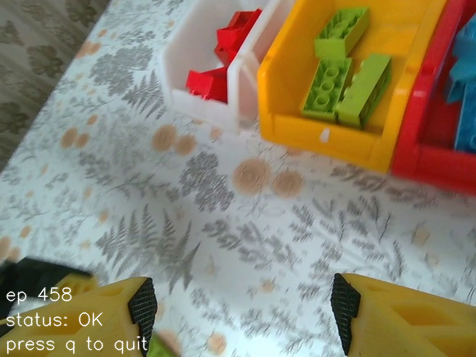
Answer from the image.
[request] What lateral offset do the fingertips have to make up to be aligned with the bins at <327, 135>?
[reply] Approximately 7.3 centimeters right.
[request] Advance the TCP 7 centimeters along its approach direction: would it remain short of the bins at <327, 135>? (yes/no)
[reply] Yes
